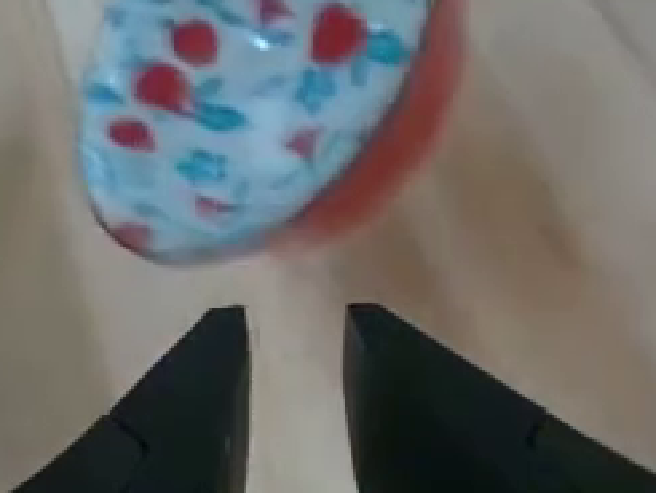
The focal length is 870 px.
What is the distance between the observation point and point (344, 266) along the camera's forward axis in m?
0.310

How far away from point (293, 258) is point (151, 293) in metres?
0.058

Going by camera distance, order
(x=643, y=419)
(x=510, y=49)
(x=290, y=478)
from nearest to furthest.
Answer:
(x=643, y=419), (x=290, y=478), (x=510, y=49)

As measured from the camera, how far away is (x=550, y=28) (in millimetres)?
319

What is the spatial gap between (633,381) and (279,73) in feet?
0.457

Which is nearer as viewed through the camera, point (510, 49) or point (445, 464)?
point (445, 464)

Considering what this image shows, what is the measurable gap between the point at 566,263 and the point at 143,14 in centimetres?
15.5

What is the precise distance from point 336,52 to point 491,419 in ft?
0.580

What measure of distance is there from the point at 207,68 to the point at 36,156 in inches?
5.94

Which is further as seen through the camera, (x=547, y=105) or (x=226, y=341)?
(x=547, y=105)

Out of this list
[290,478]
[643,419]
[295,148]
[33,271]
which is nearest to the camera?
[295,148]

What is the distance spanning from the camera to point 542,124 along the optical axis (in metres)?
0.308

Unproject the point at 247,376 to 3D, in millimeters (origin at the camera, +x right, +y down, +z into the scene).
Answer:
(-8, 13, 88)

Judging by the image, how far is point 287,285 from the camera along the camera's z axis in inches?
12.38

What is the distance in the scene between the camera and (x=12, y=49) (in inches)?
15.59

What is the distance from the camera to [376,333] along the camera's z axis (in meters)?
0.098

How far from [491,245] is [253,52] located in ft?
0.348

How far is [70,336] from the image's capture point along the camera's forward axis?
1.094 feet

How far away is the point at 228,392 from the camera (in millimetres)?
80

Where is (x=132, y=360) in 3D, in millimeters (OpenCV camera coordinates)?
(-74, 43, 322)

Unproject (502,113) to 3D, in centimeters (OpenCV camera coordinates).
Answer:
(6.0, -4.7, 31.3)

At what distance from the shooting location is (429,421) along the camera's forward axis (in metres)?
0.078

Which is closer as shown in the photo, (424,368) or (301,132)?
(424,368)
